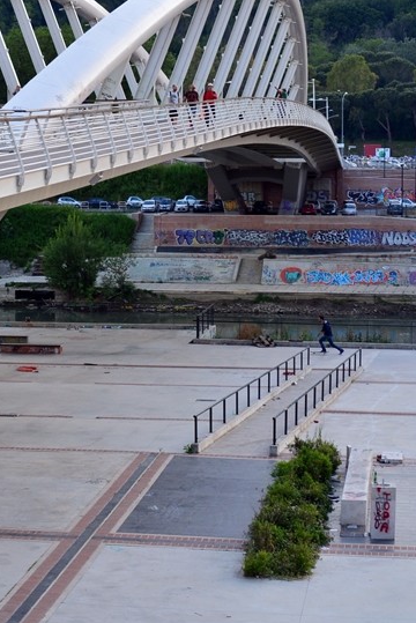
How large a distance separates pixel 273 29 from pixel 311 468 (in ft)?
140

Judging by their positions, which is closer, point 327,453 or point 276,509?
point 276,509

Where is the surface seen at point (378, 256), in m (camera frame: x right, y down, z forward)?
(7.25, -2.36, 59.90)

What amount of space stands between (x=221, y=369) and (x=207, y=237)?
1281 inches

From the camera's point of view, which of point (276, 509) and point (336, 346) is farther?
point (336, 346)

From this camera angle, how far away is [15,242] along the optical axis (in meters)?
66.3

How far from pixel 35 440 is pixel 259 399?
4.81 m

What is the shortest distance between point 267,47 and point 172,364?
28.6 meters

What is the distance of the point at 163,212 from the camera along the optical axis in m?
71.1

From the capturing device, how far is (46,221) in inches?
2656

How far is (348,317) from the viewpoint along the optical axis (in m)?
54.4

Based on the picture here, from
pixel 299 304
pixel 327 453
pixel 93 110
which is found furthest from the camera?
pixel 299 304

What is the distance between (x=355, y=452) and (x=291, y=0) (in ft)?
137

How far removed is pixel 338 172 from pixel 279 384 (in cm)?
5090

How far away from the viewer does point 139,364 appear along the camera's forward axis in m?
32.9

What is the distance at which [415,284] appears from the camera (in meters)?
58.4

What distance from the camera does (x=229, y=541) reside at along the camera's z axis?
1699 centimetres

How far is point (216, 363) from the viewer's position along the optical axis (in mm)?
33097

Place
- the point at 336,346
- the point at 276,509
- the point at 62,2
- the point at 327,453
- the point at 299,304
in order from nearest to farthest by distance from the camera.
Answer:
the point at 276,509, the point at 327,453, the point at 336,346, the point at 62,2, the point at 299,304

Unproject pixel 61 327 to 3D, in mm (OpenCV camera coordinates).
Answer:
(-4230, 468, 40751)

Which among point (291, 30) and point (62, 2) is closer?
point (62, 2)

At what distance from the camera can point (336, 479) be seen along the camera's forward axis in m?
19.9

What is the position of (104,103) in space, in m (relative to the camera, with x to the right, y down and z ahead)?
(-2.28, -4.59, 30.98)
